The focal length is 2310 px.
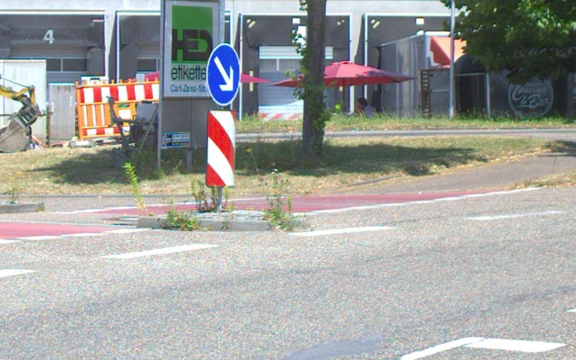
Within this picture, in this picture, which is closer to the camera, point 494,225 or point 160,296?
point 160,296

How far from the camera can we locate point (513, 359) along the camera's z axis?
43.0 feet

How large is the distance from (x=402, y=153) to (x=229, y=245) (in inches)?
626

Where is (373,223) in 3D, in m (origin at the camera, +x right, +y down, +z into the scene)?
(0.84, 0.43, 22.91)

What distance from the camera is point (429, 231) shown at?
21931 mm

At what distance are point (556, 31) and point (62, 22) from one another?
28.4 m

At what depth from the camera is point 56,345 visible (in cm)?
1324

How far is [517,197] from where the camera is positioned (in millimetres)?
27419

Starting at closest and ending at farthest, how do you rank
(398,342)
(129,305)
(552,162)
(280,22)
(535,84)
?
(398,342)
(129,305)
(552,162)
(535,84)
(280,22)

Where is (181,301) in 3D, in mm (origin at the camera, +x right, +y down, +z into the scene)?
(-716, 810, 15487)

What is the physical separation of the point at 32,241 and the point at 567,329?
22.0 feet

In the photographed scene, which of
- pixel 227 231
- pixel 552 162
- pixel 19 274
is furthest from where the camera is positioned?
pixel 552 162

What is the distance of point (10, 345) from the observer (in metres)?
13.3

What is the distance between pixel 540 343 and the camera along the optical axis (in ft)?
45.3

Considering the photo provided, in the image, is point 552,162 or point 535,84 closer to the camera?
point 552,162

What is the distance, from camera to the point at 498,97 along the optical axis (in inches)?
1899

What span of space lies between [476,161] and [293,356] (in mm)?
21445

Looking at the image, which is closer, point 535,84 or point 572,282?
point 572,282

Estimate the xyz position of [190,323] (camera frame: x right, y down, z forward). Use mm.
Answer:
(-609, 891, 14417)

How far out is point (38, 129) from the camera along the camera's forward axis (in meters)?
38.5

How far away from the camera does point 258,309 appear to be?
15.2 m

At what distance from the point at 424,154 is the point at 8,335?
21633 mm

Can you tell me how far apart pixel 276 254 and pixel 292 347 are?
5811 mm
